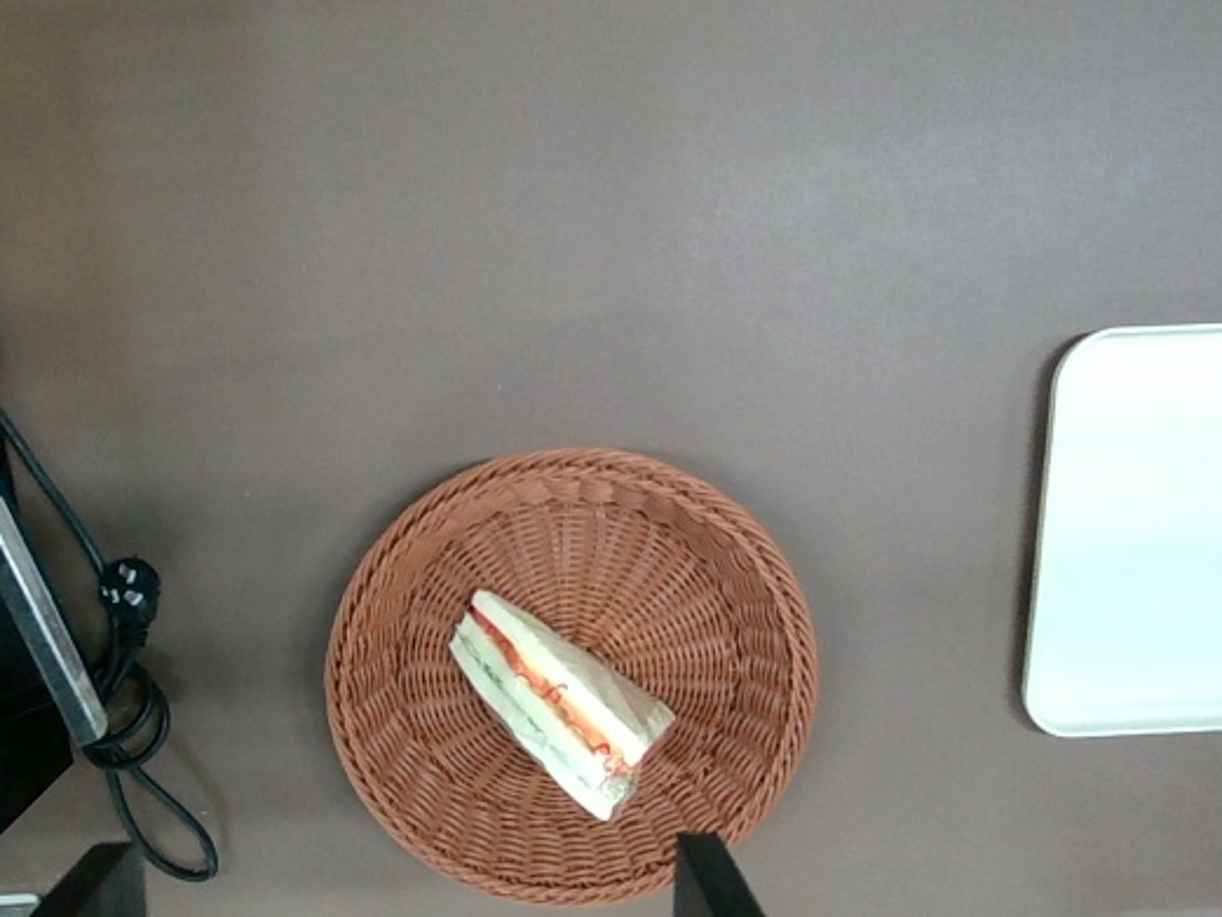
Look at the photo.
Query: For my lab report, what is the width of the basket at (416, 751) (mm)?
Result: Maybe 292 millimeters.
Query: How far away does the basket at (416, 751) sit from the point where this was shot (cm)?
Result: The basket at (416, 751) sits about 59.0 centimeters away.
